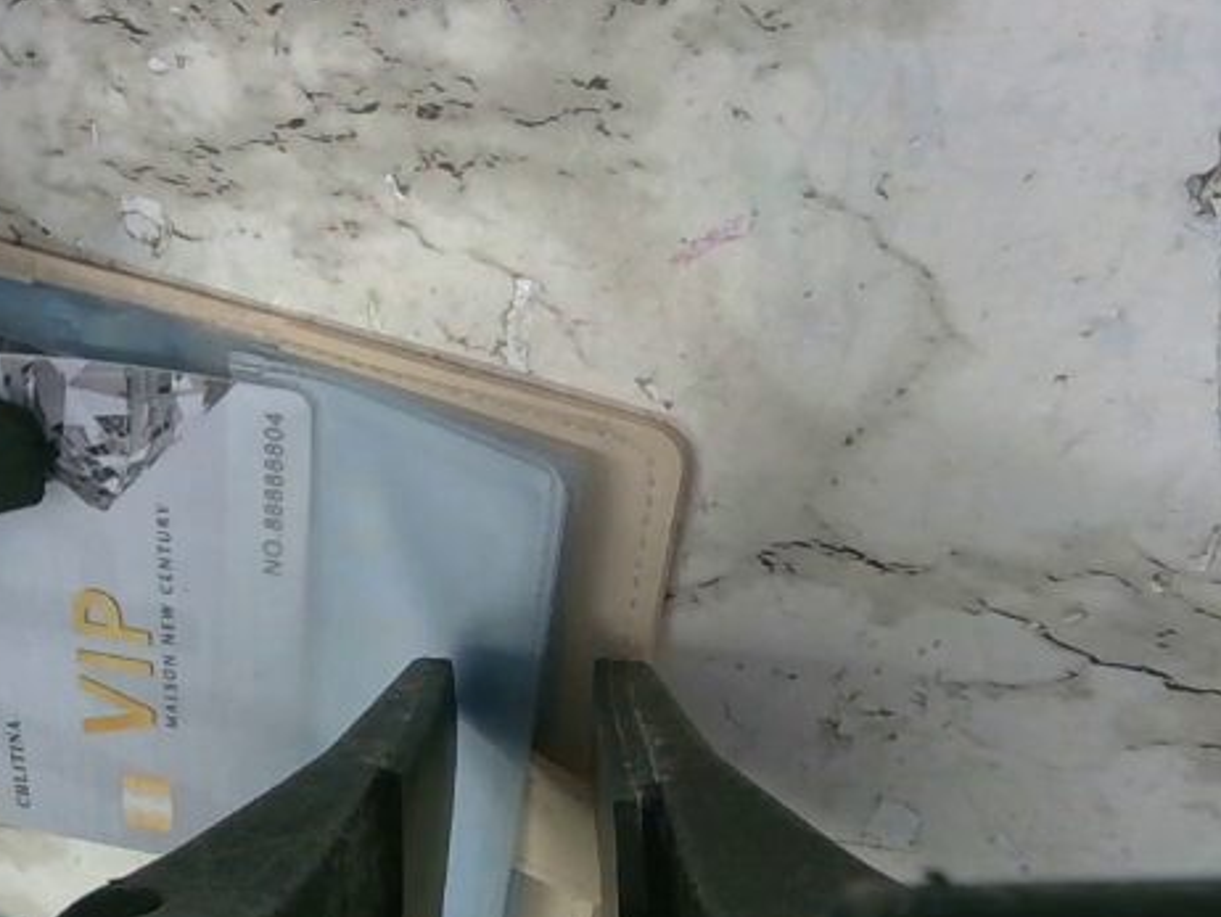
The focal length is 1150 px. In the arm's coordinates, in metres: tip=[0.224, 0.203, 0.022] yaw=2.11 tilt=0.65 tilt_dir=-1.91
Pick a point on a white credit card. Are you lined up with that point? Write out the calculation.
White credit card: at (130, 585)
Spot straight below the gripper: (536, 672)
Error right in the picture ≈ -0.066 m
Error up in the picture ≈ 0.002 m
Picture right, in the arm's axes = (cos(yaw), sin(yaw)) = (cos(2.11), sin(2.11)) = (-0.513, 0.858)
Picture up, in the arm's axes = (-sin(yaw), cos(yaw)) = (-0.858, -0.513)
Move = error right × picture right + error up × picture up = -0.066 × (-0.513, 0.858) + 0.002 × (-0.858, -0.513) = (0.032, -0.058) m
Goal = tip + move = (0.224, 0.203) + (0.032, -0.058) = (0.256, 0.145) m
Length of the move = √(0.032² + (-0.058)²) = 0.066 m
Lined up (within 0.02 m)? 0.066 ≥ 0.02, so no
